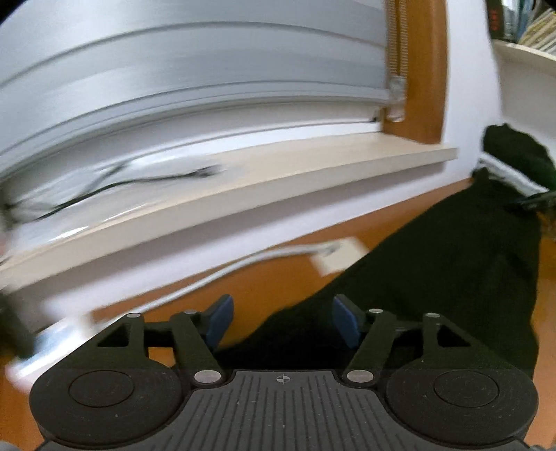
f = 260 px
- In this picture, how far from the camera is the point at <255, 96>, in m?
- About 0.304 meters
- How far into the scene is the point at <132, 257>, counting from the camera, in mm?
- About 255 millimeters
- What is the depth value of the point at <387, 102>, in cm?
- About 42.0 centimeters
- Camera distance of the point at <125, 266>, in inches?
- About 10.0 inches
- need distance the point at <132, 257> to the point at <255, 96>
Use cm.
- About 24.9 centimeters
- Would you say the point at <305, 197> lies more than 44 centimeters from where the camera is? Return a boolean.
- False
